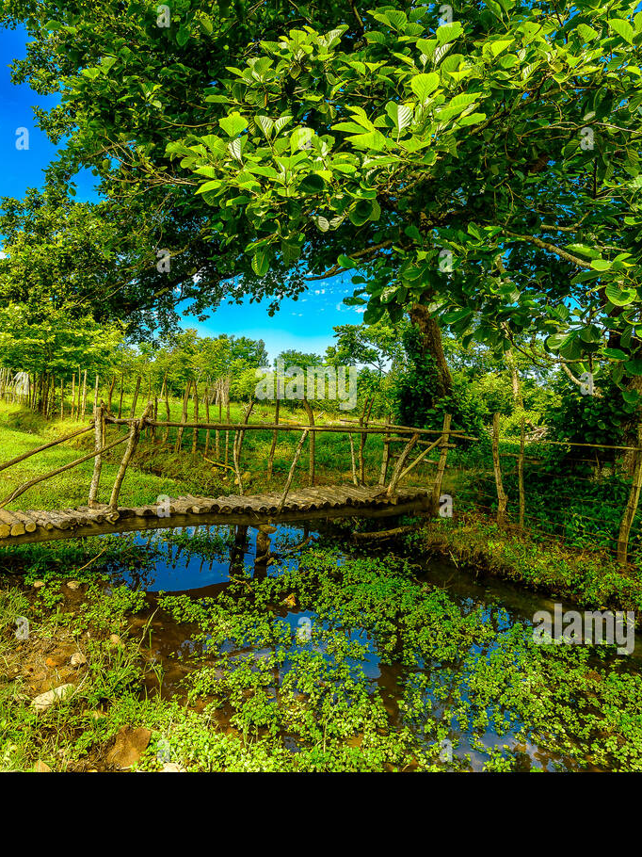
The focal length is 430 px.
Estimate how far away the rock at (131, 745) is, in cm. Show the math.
Edges: (138, 728), (118, 768)
Actual span ~ 30.6 cm
Span in the image = sqrt((138 - 118)**2 + (768 - 728)**2) = 45 px
Depth = focal length * actual span / span in the image = 430 * 30.6 / 45 = 292.4 cm
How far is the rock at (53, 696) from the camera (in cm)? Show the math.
Edges: (32, 709), (74, 684)
Actual span ~ 36.3 cm
Span in the image = sqrt((74 - 32)**2 + (709 - 684)**2) = 49 px
Depth = focal length * actual span / span in the image = 430 * 36.3 / 49 = 318.6 cm
